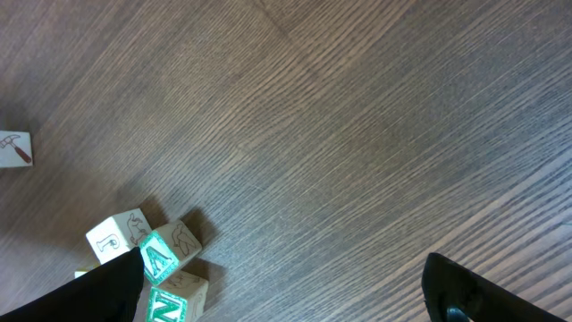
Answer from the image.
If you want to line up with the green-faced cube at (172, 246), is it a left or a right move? Left
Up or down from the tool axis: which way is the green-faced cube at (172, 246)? Down
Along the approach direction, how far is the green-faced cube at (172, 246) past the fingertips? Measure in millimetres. 82 millimetres
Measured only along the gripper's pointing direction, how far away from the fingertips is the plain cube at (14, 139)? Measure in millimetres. 157 millimetres
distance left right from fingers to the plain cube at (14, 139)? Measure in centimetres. 23.0 centimetres left
